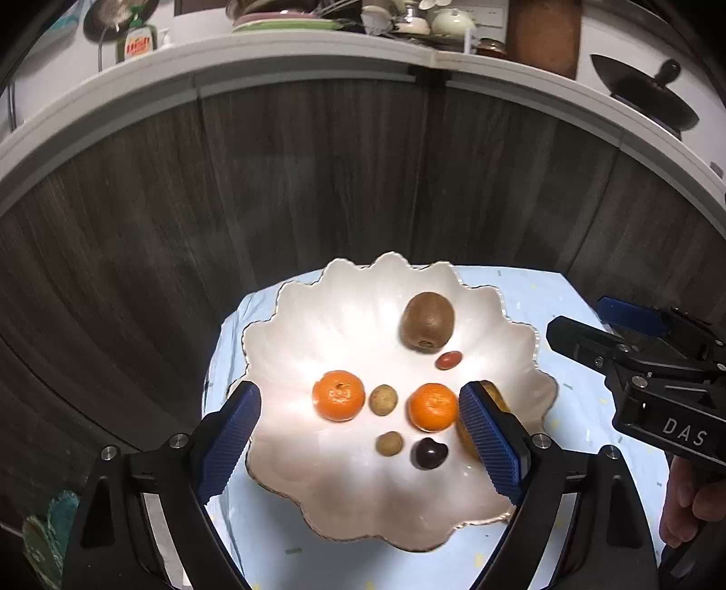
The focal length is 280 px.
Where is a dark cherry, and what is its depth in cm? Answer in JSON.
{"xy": [429, 453], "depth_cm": 20.4}
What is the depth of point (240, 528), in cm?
16.7
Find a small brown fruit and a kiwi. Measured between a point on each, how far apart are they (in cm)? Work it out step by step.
Small brown fruit: at (384, 400), depth ≈ 23.8 cm
Kiwi: at (428, 321), depth ≈ 27.2 cm
Gap in the image plane ≈ 8.2 cm
Depth gap = 27.2 - 23.8 = 3.4 cm
Straight-line distance = sqrt(gap in the image plane^2 + depth gap^2) = sqrt(8.2^2 + 3.4^2) = 8.9 cm
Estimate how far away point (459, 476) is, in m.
0.202
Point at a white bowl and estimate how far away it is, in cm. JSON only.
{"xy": [340, 309], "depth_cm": 30.3}
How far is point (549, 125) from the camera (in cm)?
30.5
